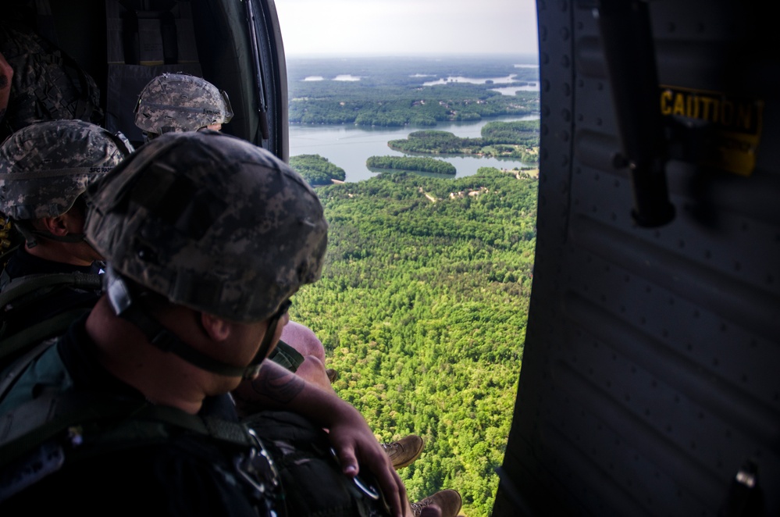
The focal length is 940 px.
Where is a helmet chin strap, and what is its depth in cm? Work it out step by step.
Pixel: (173, 340)
Edge pixels: (106, 295), (259, 365)
Size in pixels = √((259 - 106)² + (365 - 295)²) = 168 px
Physical size ≈ 19.4 cm
Distance = focal length × physical size / size in pixels = 940 × 19.4 / 168 = 108.5 cm
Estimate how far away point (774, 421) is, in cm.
102.9
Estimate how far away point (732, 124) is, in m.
1.00
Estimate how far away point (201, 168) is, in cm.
110.7
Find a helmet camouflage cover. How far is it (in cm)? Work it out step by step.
Pixel: (209, 224)
Edge pixels: (90, 194), (324, 252)
Size in pixels = √((324 - 90)² + (252 - 194)²) = 241 px
Physical size ≈ 28.6 cm
Distance = focal length × physical size / size in pixels = 940 × 28.6 / 241 = 111.6 cm
